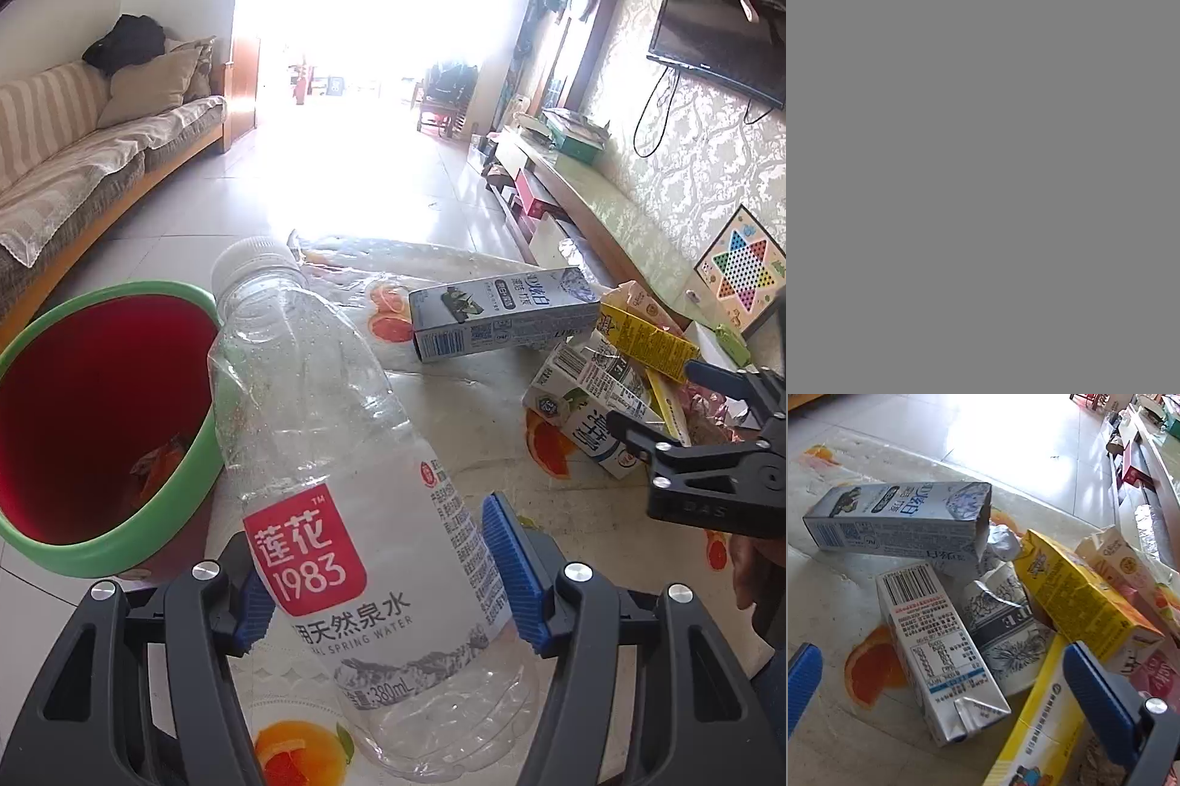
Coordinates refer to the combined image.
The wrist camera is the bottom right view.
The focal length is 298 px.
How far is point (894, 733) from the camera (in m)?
0.16
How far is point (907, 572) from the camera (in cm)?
18.5
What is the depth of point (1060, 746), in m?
0.13
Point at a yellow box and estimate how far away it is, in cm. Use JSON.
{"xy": [1037, 746], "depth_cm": 12.5}
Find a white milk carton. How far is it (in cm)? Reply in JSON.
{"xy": [941, 649], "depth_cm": 15.4}
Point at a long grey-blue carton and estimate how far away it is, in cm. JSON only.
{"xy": [897, 524], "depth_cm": 19.0}
